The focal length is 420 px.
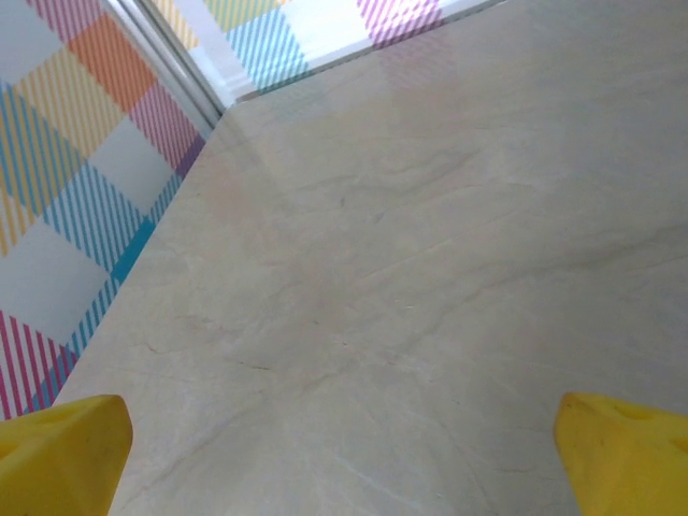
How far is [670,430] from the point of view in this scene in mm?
73

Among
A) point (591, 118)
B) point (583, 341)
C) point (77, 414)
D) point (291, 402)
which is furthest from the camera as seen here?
point (591, 118)

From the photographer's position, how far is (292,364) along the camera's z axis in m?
0.245

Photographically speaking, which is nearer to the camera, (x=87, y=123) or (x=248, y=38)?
(x=87, y=123)

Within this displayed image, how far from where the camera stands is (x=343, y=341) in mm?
241

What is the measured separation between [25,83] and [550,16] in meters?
0.491

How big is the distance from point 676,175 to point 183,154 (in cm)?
53.8

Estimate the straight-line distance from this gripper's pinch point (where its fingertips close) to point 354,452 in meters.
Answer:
0.118

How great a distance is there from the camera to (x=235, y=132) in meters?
0.510

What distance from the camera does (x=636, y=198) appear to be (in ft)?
0.718

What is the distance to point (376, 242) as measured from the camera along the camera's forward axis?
282 mm

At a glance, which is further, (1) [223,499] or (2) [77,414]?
(1) [223,499]

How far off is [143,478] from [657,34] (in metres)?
0.444

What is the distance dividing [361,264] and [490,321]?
9.2cm

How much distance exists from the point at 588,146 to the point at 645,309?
0.390ft

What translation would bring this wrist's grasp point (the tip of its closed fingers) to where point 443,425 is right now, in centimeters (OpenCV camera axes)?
(4.6, 3.9, 9.5)

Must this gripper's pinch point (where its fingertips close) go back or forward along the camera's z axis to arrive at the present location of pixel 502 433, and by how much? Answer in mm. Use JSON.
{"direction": "forward", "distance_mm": 82}

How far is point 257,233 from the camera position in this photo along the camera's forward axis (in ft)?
1.144

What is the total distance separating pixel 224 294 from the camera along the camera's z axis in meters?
0.316

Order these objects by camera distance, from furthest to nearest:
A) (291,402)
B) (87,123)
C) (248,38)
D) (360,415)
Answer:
(248,38) → (87,123) → (291,402) → (360,415)

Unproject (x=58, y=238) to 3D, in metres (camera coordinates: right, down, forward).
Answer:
(-0.268, -0.021, 0.402)

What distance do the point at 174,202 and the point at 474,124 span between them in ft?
1.037

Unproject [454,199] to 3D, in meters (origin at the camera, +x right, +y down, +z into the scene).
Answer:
(0.076, -0.039, 0.276)

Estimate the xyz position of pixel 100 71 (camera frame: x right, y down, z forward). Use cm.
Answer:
(-27.0, -21.4, 47.5)

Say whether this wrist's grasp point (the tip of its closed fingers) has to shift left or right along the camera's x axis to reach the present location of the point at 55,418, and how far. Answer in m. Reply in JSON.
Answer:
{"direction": "left", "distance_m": 0.055}

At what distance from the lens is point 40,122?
1.324 feet

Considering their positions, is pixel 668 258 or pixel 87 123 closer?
pixel 668 258
